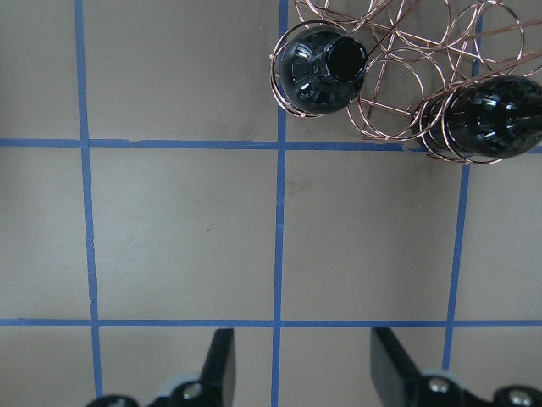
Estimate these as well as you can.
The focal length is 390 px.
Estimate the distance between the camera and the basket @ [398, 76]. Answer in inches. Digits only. 19.1
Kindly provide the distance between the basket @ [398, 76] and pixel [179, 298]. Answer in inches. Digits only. 15.7
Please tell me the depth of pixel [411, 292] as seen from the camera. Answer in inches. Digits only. 20.9
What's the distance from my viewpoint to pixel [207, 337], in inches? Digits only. 21.1
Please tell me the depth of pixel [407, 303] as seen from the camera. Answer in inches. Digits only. 21.0
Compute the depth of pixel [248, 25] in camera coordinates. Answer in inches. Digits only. 18.5
